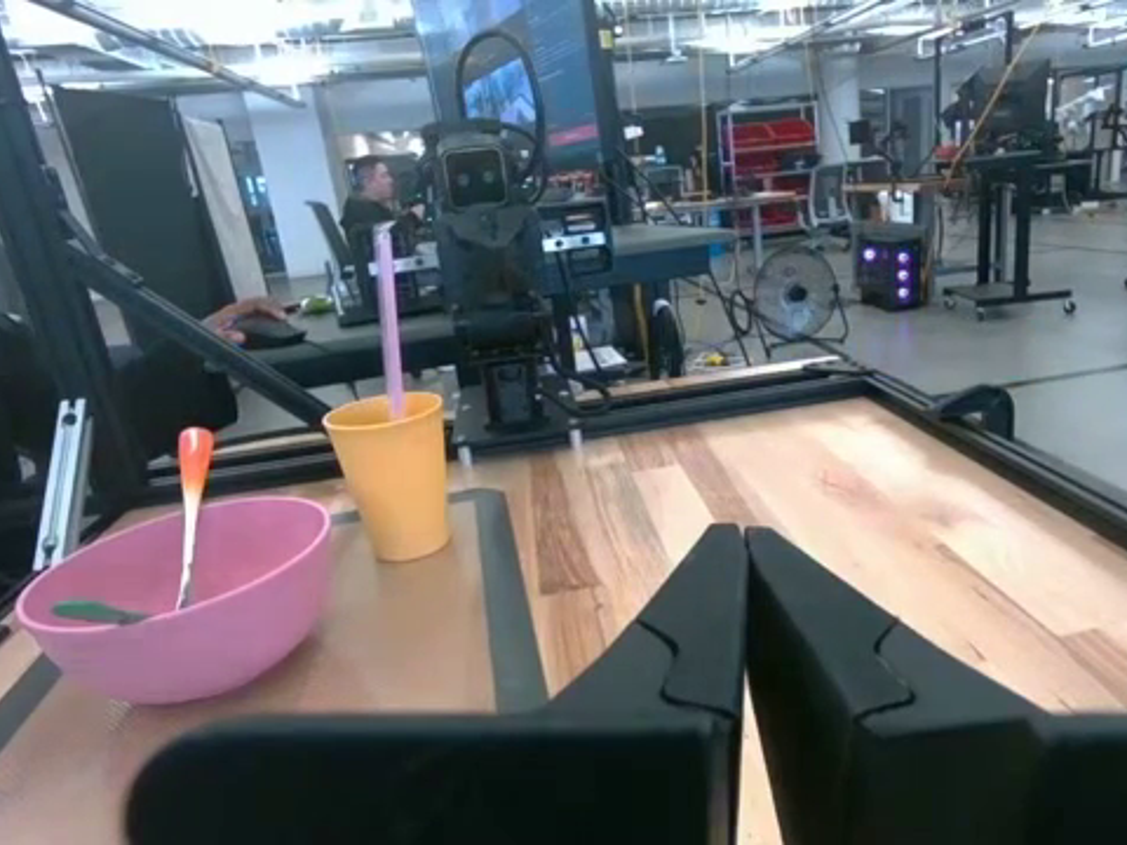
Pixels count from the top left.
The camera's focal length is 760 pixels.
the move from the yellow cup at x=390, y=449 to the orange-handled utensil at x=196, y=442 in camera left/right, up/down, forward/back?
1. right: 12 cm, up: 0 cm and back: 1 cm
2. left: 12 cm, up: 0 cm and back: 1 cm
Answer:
2. left: 12 cm, up: 0 cm and back: 1 cm
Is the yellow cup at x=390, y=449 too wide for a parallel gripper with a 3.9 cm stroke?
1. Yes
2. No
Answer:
1. Yes
